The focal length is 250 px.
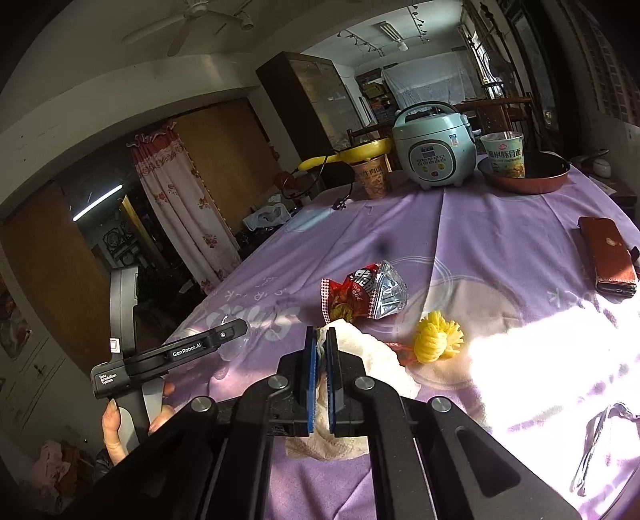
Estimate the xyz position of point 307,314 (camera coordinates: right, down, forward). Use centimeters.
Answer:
(-2.1, 6.3, 36.5)

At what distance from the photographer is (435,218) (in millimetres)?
435

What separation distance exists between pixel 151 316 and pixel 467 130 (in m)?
4.082

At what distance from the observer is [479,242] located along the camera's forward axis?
320 millimetres

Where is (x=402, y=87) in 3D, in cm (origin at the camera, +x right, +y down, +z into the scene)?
(159.7, -363.8, 365.0)

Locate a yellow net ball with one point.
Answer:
(438, 340)

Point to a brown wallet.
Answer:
(608, 256)

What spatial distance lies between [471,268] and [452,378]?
0.165 meters

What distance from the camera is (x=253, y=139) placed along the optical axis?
232.0 centimetres

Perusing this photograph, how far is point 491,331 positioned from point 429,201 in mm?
392

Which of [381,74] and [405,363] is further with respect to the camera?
[381,74]

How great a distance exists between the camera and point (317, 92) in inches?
85.01

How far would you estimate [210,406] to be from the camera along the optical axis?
65mm

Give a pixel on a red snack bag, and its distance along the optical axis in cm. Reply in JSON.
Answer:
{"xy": [360, 292], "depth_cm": 29.5}

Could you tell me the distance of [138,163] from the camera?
1.348 m

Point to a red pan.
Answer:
(524, 180)

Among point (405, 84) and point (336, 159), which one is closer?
point (336, 159)

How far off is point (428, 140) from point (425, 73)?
188.83 inches

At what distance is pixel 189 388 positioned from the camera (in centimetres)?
30.9

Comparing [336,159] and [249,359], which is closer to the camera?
[249,359]

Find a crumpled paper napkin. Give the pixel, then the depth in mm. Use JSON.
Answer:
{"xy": [372, 356], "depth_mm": 130}

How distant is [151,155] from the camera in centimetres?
142.1
